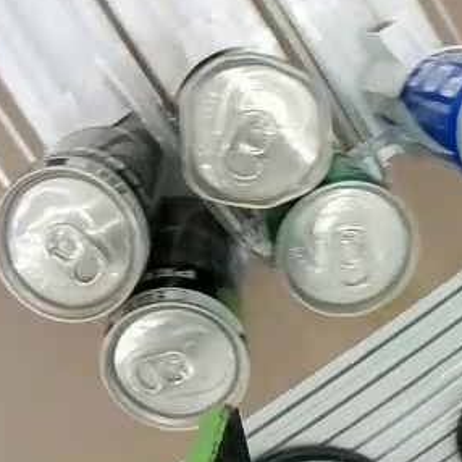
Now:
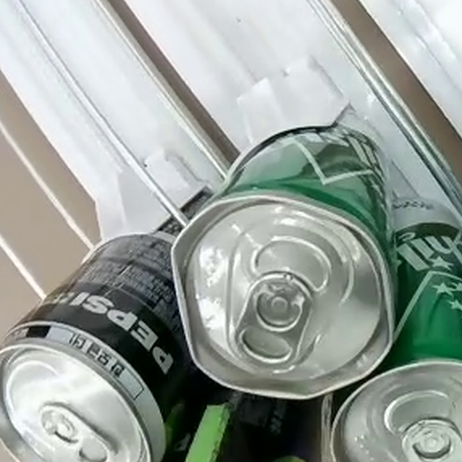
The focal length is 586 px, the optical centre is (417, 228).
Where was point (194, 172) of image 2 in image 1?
[124, 100]
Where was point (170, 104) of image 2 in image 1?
[110, 42]
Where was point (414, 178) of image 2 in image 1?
hidden
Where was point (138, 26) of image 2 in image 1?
out of view
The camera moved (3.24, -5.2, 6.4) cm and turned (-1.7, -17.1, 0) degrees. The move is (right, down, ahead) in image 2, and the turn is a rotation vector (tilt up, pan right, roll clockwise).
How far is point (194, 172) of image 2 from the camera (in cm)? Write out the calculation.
Same point in image 1: (124, 100)
Lens distortion: too large to triangulate
Depth: about 24.7 cm
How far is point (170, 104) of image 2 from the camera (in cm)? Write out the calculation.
Same point in image 1: (110, 42)
Lens distortion: too large to triangulate
Depth: about 23.6 cm
